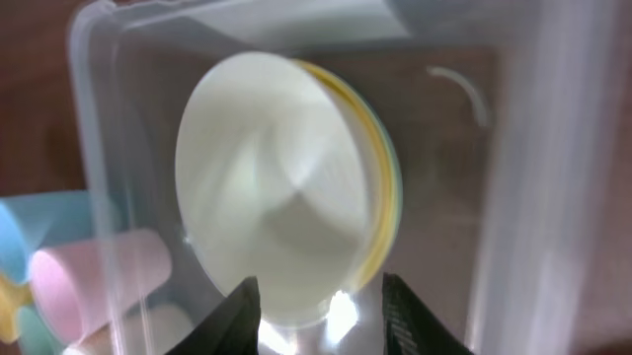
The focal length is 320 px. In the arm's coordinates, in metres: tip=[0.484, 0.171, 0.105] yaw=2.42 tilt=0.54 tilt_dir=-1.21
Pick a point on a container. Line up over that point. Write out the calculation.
Container: at (504, 180)
Going straight down, the gripper lands at: (399, 207)
Offset right in the picture ≈ 0.051 m
Offset up in the picture ≈ 0.021 m
Picture right, in the arm's axes = (cos(yaw), sin(yaw)) = (cos(2.42), sin(2.42)) = (-0.751, 0.661)
Picture up, in the arm's axes = (-sin(yaw), cos(yaw)) = (-0.661, -0.751)
Move = offset right * picture right + offset up * picture up = 0.051 * (-0.751, 0.661) + 0.021 * (-0.661, -0.751) = (-0.052, 0.018) m
Goal = tip + move = (0.484, 0.171) + (-0.052, 0.018) = (0.432, 0.189) m
Length of the move = sqrt((-0.052)^2 + 0.018^2) = 0.055 m
Lined up to begin with (within 0.02 m)? 0.055 >= 0.02, so no
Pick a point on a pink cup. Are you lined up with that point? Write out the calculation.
Pink cup: at (69, 287)
Going straight down, the gripper lands at: (399, 207)
Offset right in the picture ≈ -0.214 m
Offset up in the picture ≈ -0.071 m
Picture right, in the arm's axes = (cos(yaw), sin(yaw)) = (cos(2.42), sin(2.42)) = (-0.751, 0.661)
Picture up, in the arm's axes = (-sin(yaw), cos(yaw)) = (-0.661, -0.751)
Move = offset right * picture right + offset up * picture up = -0.214 * (-0.751, 0.661) + (-0.071) * (-0.661, -0.751) = (0.208, -0.088) m
Goal = tip + move = (0.484, 0.171) + (0.208, -0.088) = (0.692, 0.083) m
Length of the move = sqrt(0.208^2 + (-0.088)^2) = 0.226 m
Lined up (within 0.02 m)? 0.226 >= 0.02, so no
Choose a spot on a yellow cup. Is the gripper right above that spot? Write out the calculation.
Yellow cup: at (16, 297)
Going straight down, the gripper lands at: (399, 207)
Offset right in the picture ≈ -0.333 m
Offset up in the picture ≈ -0.117 m
Picture right, in the arm's axes = (cos(yaw), sin(yaw)) = (cos(2.42), sin(2.42)) = (-0.751, 0.661)
Picture up, in the arm's axes = (-sin(yaw), cos(yaw)) = (-0.661, -0.751)
Move = offset right * picture right + offset up * picture up = -0.333 * (-0.751, 0.661) + (-0.117) * (-0.661, -0.751) = (0.327, -0.132) m
Goal = tip + move = (0.484, 0.171) + (0.327, -0.132) = (0.811, 0.039) m
Length of the move = sqrt(0.327^2 + (-0.132)^2) = 0.353 m
Lined up (within 0.02 m)? 0.353 >= 0.02, so no
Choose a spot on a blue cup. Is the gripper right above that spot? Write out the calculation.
Blue cup: at (44, 218)
Going straight down, the gripper lands at: (399, 207)
Offset right in the picture ≈ -0.281 m
Offset up in the picture ≈ -0.034 m
Picture right, in the arm's axes = (cos(yaw), sin(yaw)) = (cos(2.42), sin(2.42)) = (-0.751, 0.661)
Picture up, in the arm's axes = (-sin(yaw), cos(yaw)) = (-0.661, -0.751)
Move = offset right * picture right + offset up * picture up = -0.281 * (-0.751, 0.661) + (-0.034) * (-0.661, -0.751) = (0.234, -0.160) m
Goal = tip + move = (0.484, 0.171) + (0.234, -0.160) = (0.718, 0.011) m
Length of the move = sqrt(0.234^2 + (-0.160)^2) = 0.283 m
Lined up (within 0.02 m)? 0.283 >= 0.02, so no
